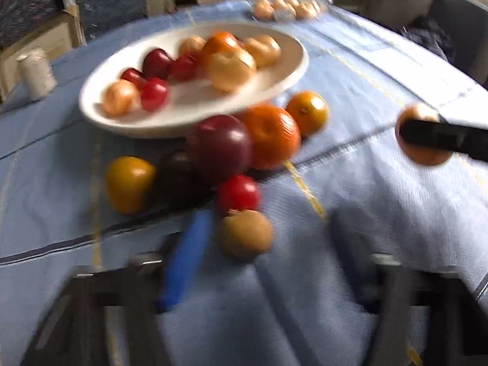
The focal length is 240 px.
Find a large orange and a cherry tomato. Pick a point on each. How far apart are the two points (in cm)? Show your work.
Large orange: at (273, 130), depth ≈ 15.4 cm
Cherry tomato: at (238, 194), depth ≈ 13.7 cm
Gap across the image ≈ 4.3 cm
Depth gap = 15.4 - 13.7 = 1.7 cm
Straight-line distance = √(gap across the image² + depth gap²) = √(4.3² + 1.7²) = 4.6 cm
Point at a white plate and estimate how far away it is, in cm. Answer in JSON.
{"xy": [193, 100], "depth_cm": 22.5}
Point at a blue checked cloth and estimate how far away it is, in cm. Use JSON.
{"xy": [280, 323], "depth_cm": 10.3}
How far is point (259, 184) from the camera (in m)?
0.168
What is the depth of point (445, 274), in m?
0.060
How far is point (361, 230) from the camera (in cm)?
14.1
